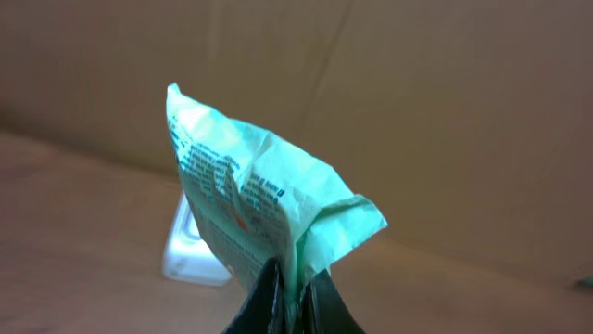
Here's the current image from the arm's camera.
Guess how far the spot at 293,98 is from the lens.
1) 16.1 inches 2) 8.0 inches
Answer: 1
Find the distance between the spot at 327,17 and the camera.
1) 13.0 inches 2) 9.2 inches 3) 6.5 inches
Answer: 1
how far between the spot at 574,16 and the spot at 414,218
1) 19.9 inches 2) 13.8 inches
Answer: 2
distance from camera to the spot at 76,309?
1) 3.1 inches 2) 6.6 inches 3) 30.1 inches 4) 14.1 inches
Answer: 4
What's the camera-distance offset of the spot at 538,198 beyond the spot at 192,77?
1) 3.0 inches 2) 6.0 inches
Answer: 1
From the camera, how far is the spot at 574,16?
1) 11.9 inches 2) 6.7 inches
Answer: 1
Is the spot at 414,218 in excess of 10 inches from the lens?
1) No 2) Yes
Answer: 2
